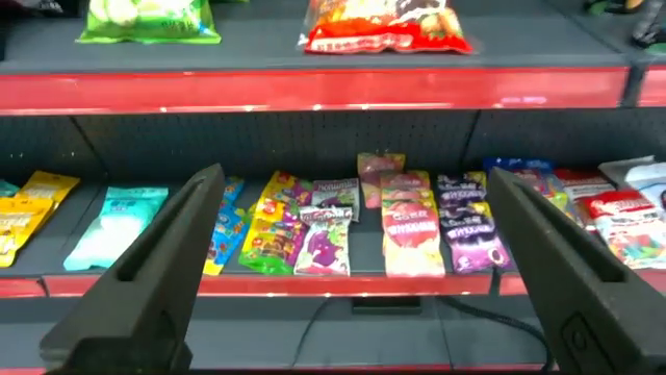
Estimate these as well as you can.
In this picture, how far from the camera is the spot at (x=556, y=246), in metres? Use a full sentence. The estimated depth of the spot at (x=556, y=246) from the camera is 0.087 metres.
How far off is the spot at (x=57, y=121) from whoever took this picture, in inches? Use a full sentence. Seen from the camera, the spot at (x=57, y=121) lies at a depth of 28.5 inches.
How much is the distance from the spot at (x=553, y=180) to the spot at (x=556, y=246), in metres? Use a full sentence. The distance of the spot at (x=553, y=180) from the spot at (x=556, y=246) is about 0.806 metres.
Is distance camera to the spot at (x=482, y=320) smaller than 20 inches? No.
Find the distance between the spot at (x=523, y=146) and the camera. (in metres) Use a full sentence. Along the camera's viewing axis, the spot at (x=523, y=146) is 0.795 metres out.
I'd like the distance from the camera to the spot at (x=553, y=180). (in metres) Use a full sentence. The spot at (x=553, y=180) sits 0.764 metres from the camera.
